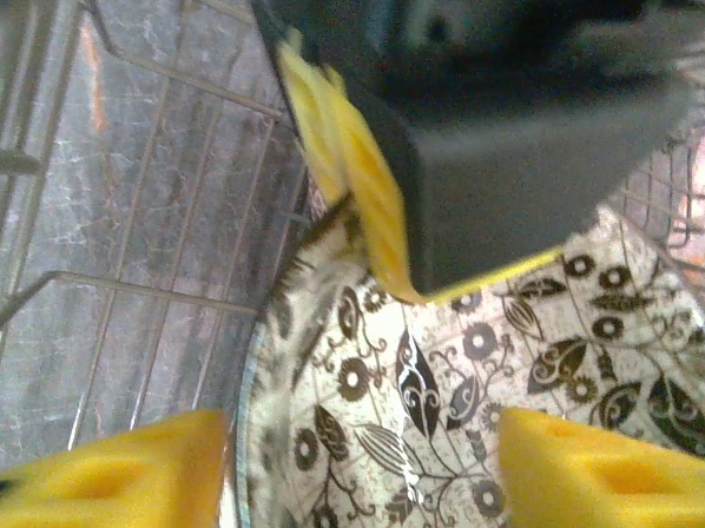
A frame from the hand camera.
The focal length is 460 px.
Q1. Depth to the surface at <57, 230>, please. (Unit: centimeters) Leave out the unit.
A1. 24.5

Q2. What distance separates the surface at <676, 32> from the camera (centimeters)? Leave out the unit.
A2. 6.5

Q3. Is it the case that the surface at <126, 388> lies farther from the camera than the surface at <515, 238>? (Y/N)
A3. Y

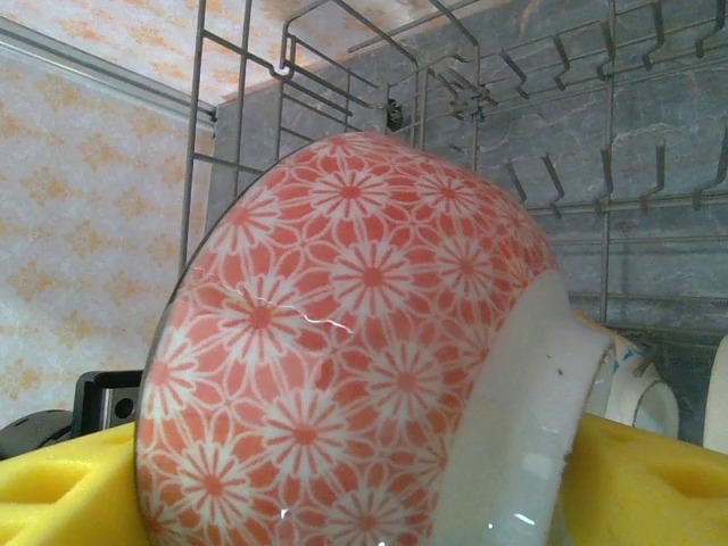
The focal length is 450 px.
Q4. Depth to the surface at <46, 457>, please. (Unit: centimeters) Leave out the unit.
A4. 7.2

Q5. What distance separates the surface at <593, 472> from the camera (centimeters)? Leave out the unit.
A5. 7.9

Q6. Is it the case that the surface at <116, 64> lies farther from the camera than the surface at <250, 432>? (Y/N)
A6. Y

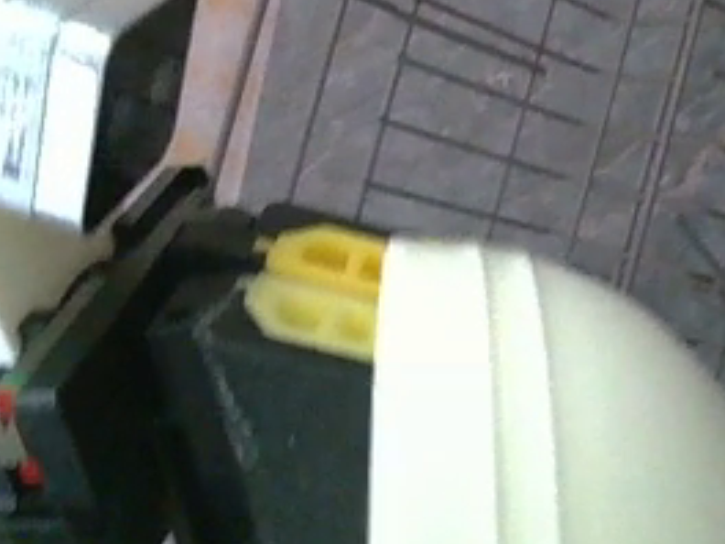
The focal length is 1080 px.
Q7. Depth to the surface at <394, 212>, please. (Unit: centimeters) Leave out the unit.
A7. 72.2

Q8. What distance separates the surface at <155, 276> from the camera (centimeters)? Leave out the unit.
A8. 22.6

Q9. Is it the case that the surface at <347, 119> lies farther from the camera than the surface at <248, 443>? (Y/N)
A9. Y

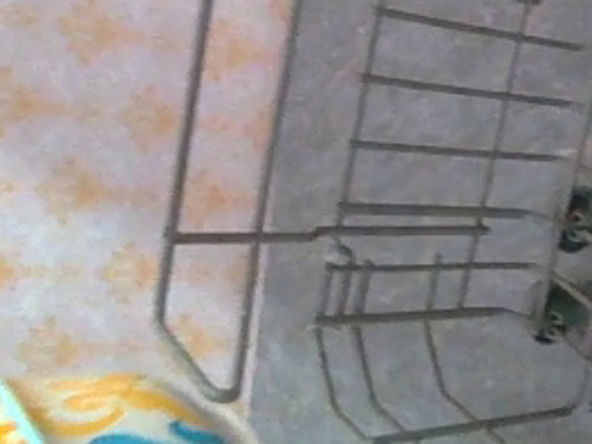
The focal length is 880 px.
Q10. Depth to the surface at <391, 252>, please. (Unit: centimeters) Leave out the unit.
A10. 63.7

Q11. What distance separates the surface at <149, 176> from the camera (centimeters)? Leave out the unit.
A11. 83.8

